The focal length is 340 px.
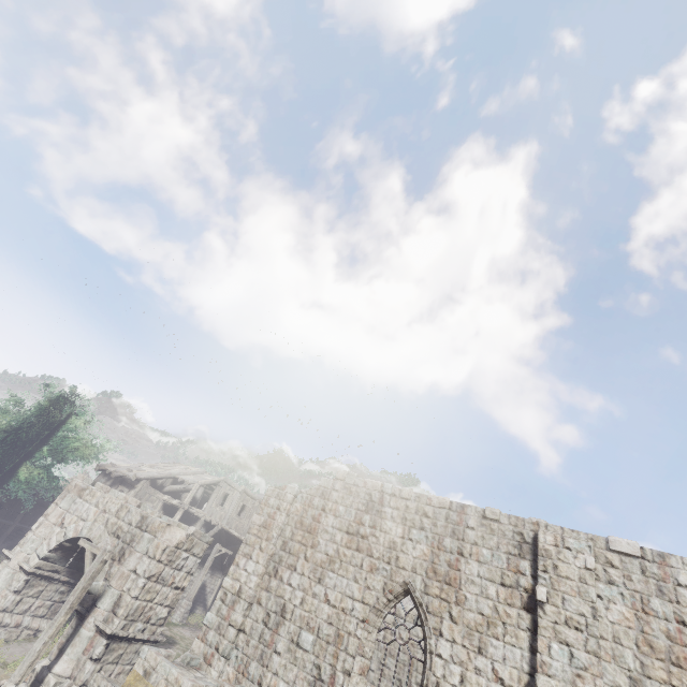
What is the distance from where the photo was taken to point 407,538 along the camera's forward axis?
11.4m

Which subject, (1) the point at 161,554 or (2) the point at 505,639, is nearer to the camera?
(2) the point at 505,639

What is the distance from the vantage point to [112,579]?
1305 centimetres

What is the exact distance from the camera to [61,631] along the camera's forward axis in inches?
570

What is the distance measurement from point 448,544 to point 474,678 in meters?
3.02

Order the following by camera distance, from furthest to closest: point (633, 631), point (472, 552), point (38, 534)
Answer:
point (38, 534)
point (472, 552)
point (633, 631)

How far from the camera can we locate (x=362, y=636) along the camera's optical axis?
1003cm

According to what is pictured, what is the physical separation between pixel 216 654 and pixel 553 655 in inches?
378

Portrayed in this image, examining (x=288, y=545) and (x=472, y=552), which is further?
(x=288, y=545)

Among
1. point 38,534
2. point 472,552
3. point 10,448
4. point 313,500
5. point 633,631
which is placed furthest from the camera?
point 10,448

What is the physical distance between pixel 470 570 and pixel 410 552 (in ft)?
6.02

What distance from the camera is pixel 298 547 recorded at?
12.3 m

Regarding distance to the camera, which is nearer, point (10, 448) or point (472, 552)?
point (472, 552)

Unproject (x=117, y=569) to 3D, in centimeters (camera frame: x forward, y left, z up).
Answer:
(1348, 887, -887)

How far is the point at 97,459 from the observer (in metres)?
29.4

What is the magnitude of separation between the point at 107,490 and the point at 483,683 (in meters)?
16.6

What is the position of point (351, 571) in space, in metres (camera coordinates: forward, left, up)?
(11.27, -0.26, -7.49)

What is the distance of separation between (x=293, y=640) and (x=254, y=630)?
1.42m

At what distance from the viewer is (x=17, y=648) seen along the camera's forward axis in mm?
13398

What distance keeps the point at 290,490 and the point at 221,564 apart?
65.2ft

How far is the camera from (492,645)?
891cm

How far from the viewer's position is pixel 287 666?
10148mm

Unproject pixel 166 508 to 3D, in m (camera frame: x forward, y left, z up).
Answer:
(26.80, 13.78, -12.85)
